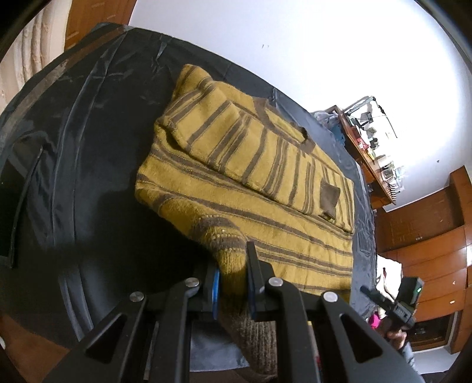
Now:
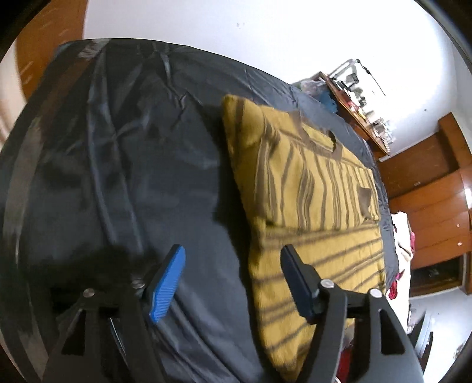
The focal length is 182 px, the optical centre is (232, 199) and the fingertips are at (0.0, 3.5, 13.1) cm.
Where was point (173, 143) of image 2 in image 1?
[137, 88]
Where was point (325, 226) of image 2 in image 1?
[250, 180]
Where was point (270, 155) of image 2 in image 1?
[199, 100]
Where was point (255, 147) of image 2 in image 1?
[187, 92]
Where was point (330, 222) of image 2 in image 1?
[259, 181]
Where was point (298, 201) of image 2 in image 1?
[219, 144]
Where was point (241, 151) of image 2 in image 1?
[177, 95]
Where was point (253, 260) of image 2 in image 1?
[145, 164]
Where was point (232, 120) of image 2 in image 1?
[181, 78]
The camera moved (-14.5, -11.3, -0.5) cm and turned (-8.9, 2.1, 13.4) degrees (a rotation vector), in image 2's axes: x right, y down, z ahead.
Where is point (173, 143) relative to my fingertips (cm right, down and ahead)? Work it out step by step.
In image 1: (137, 88)
Lens distortion: too large to triangulate
Depth by eye ≈ 20.4 cm
Right of the camera ≈ -7.2 cm
Down from the camera ≈ -6.8 cm
From the fingertips = (right, down, depth) − fingertips = (-7.2, -6.8, 20.4) − (0.0, 3.5, 13.1) = (-7.2, -10.3, 7.3) cm
Would the fingertips close on that exact spot? no
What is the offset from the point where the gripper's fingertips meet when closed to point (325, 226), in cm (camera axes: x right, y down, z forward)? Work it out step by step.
In image 1: (250, 180)
Lens distortion: too large to triangulate
Depth by eye ≈ 27.0 cm
Right of the camera ≈ 15.3 cm
Down from the camera ≈ 4.4 cm
From the fingertips = (right, down, depth) − fingertips = (15.3, 4.4, 27.0) − (0.0, 3.5, 13.1) = (15.3, 0.9, 13.9) cm
Would the fingertips close on that exact spot? no
